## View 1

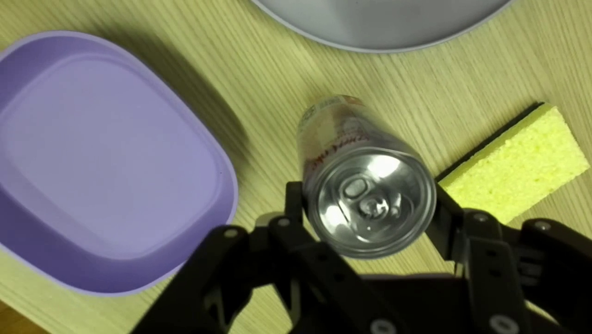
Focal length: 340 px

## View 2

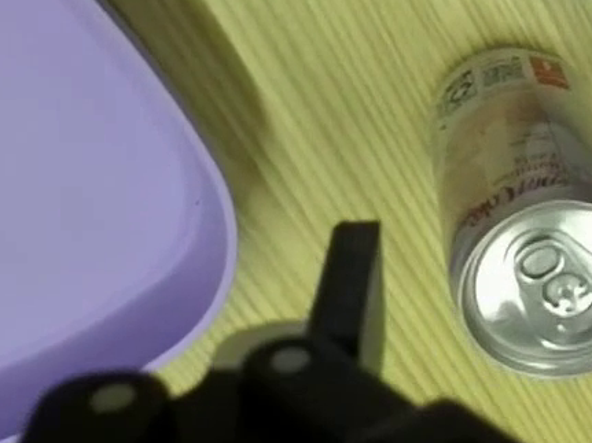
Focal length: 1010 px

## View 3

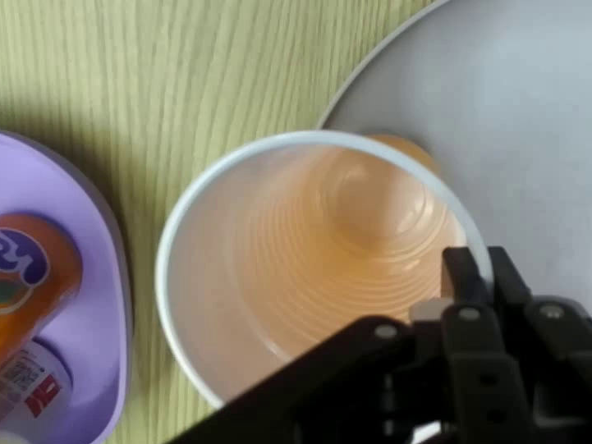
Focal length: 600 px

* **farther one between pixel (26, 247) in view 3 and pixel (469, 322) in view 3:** pixel (26, 247) in view 3
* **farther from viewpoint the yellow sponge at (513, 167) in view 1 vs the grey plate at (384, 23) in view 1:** the yellow sponge
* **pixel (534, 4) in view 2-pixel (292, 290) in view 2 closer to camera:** pixel (534, 4) in view 2
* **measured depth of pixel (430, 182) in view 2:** 348 millimetres
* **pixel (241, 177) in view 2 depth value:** 353 millimetres
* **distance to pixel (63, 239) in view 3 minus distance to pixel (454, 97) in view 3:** 45 millimetres
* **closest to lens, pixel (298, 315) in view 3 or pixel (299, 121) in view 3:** pixel (298, 315) in view 3
